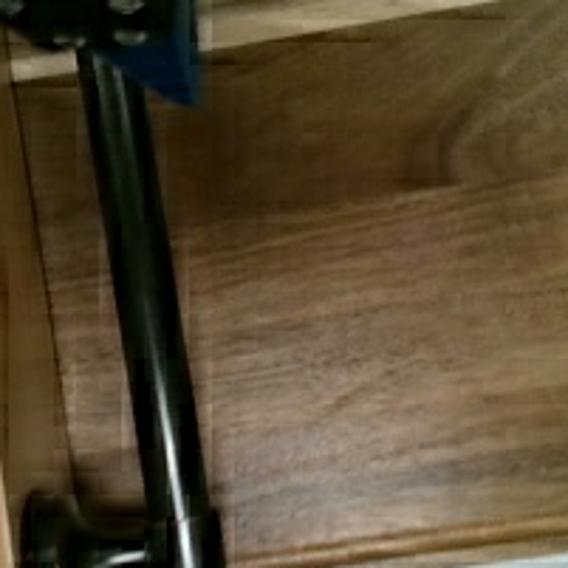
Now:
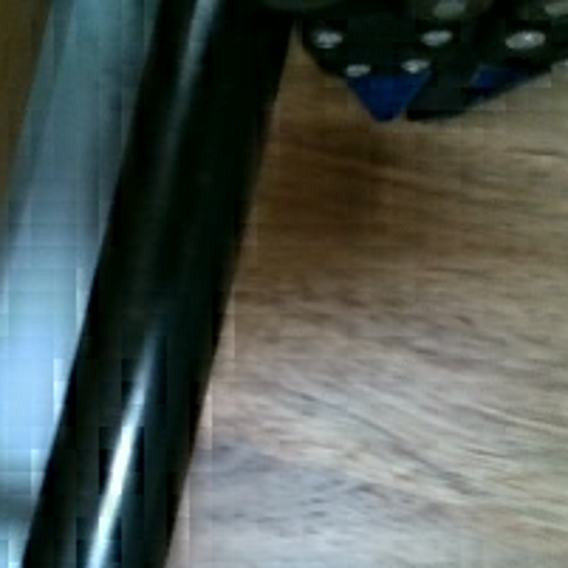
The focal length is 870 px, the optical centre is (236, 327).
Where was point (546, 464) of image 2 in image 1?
[230, 398]
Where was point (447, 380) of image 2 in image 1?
hidden
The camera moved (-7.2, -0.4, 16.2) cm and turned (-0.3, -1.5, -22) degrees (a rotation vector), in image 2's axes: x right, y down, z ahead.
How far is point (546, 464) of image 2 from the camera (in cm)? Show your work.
Match in image 1: (230, 398)
Lens distortion: small
Corrected for the turn = (230, 398) rotated by (0.3, 1.5, 22) degrees = (227, 390)
Shift in x = 227 − 546 = -319 px
Pixels from centre = 227 − 236 = -9 px
Depth = (focal length × move right − pixels from centre × move ahead) / shift = (870 × (-7.2) − (-9) × 16.2) / (-319) = (-6264 − (-145.8)) / (-319) = -6118.2 / (-319) = 19.2 cm
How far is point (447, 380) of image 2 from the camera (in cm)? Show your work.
Match in image 1: hidden, so can't triangulate
Depth ≈ 19.6 cm
